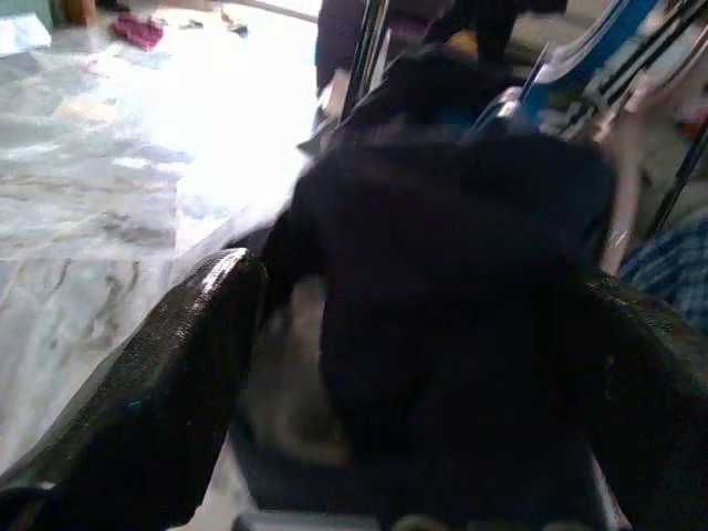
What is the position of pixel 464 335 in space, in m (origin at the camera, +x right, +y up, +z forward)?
(0.022, -0.016, 0.092)

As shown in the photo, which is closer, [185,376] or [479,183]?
[185,376]

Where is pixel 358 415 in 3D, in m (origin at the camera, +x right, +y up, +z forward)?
(0.001, -0.035, 0.099)

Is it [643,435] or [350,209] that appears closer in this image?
[643,435]

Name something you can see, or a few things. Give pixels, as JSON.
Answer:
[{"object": "blue hanger", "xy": [586, 56]}]

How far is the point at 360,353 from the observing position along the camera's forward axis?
9.8 cm

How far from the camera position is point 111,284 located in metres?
0.97

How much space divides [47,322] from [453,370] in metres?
1.01

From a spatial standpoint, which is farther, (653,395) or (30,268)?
(30,268)

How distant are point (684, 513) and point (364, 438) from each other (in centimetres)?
5.6

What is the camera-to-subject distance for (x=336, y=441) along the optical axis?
101mm

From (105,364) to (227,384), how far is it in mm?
22

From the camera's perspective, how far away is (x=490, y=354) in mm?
92

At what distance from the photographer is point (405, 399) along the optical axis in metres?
0.10

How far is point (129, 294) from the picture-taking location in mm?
966

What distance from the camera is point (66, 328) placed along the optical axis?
0.88 metres

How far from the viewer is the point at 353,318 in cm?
9.6

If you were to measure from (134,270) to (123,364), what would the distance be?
105.8cm
